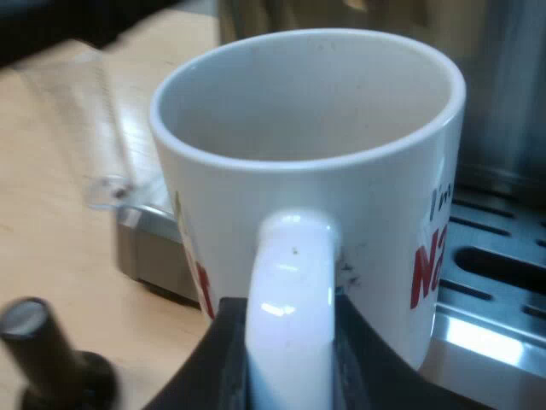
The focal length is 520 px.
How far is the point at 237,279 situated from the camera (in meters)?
0.14

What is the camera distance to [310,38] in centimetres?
16.7

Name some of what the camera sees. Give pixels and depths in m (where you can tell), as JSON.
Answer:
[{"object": "clear glass", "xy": [102, 128]}, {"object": "tamper", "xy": [43, 350], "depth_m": 0.229}, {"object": "slotted drip tray", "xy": [494, 282], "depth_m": 0.236}, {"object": "mug", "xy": [307, 171], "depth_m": 0.108}]

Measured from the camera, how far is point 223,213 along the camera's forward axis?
0.12 m

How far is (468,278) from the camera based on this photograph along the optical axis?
239 mm

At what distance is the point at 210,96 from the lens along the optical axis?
0.16 m

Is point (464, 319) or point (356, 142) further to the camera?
point (464, 319)

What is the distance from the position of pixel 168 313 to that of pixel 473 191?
0.18 metres

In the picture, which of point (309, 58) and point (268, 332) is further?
point (309, 58)

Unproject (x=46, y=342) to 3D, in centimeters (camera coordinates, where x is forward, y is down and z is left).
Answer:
(22.9, 5.6, 10.2)

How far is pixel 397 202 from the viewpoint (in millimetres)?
121

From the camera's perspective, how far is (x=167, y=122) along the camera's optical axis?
14.3 centimetres

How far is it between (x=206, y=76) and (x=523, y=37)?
0.559 ft

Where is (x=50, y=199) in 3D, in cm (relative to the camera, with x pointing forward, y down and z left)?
(37.6, -1.1, 16.5)

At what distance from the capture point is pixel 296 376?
0.290 ft

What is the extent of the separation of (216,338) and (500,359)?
6.48 inches

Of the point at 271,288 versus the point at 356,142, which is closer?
the point at 271,288

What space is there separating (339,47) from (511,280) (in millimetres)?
142
